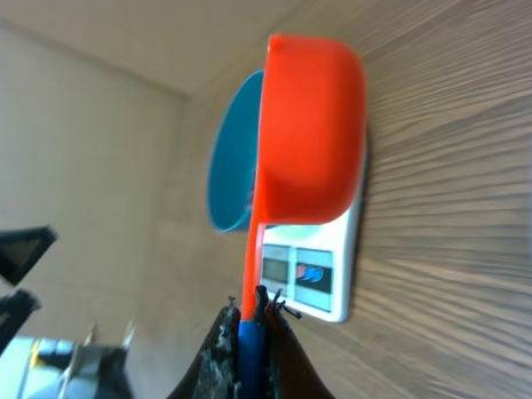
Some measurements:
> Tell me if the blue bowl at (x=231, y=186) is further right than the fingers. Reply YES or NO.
NO
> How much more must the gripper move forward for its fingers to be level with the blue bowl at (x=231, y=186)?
0.336 metres
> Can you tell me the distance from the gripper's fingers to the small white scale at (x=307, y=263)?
0.282 metres
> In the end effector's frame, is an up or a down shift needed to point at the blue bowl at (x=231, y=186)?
down
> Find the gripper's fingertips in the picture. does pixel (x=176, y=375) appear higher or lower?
lower
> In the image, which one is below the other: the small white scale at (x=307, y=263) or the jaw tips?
the jaw tips
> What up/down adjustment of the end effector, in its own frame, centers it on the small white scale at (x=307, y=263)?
down by 0.148 metres
